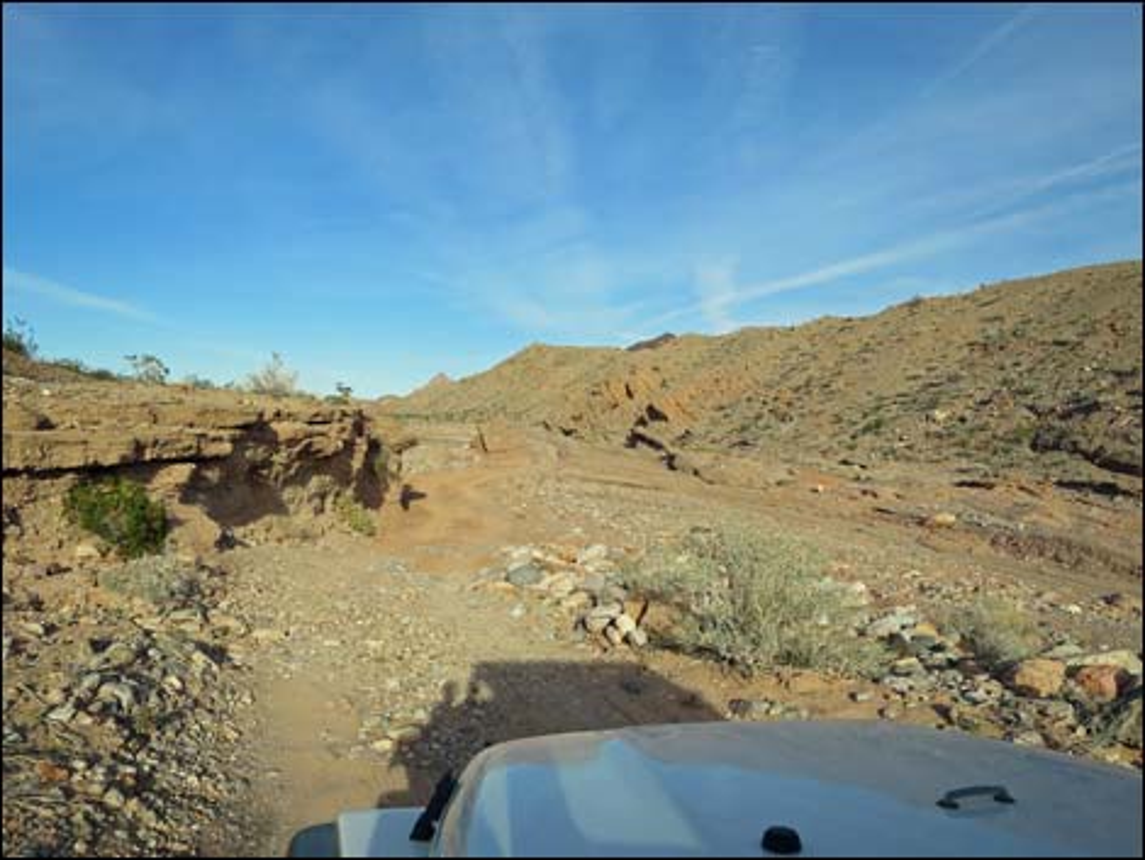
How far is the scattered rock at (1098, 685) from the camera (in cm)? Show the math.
Edge pixels: (1072, 676), (1126, 687)
True size ≈ 39.5 cm
Size in pixels = √((1126 − 1072)² + (687 − 676)²) = 55 px
Focal length ≈ 820 px
Depth = focal length × true size / size in pixels = 820 × 39.5 / 55 = 588.9 cm
